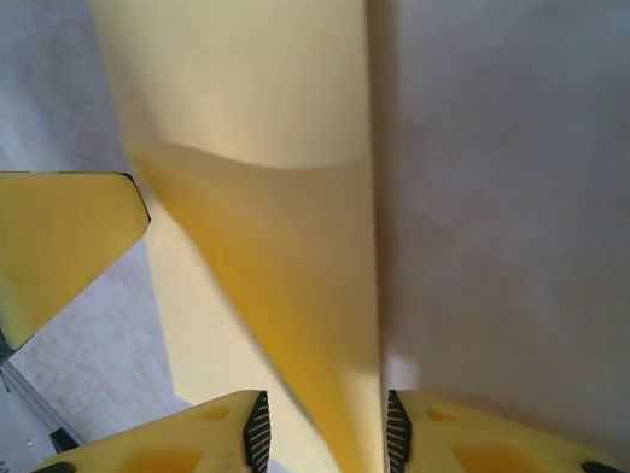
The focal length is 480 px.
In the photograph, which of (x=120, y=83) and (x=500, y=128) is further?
(x=120, y=83)

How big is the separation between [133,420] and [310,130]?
21.8 cm

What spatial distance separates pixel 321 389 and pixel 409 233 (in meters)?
0.054

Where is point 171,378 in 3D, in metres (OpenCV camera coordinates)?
(-0.055, 0.055, 0.185)

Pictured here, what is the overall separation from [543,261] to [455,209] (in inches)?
0.59

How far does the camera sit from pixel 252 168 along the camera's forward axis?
105 millimetres

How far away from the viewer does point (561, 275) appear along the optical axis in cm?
6.6

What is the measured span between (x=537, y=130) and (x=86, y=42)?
12.6 centimetres

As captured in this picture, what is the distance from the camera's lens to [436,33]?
65 millimetres

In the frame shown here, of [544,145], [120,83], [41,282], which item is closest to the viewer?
[544,145]

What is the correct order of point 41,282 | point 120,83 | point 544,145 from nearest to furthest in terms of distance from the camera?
point 544,145, point 41,282, point 120,83

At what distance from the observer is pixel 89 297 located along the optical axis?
22.1cm

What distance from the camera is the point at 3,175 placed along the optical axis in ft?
0.298

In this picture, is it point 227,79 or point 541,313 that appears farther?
point 227,79

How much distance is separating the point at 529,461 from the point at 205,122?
0.302 ft

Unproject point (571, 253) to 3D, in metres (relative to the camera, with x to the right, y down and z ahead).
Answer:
(0.035, 0.002, 0.064)

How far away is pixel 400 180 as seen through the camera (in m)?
0.079

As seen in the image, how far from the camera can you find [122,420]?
26.4cm

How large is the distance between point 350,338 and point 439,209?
0.040 meters

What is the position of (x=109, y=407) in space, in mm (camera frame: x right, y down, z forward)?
(-117, 97, 271)

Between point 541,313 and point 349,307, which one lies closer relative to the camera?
point 541,313

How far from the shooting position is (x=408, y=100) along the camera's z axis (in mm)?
72

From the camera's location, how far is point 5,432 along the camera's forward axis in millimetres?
591
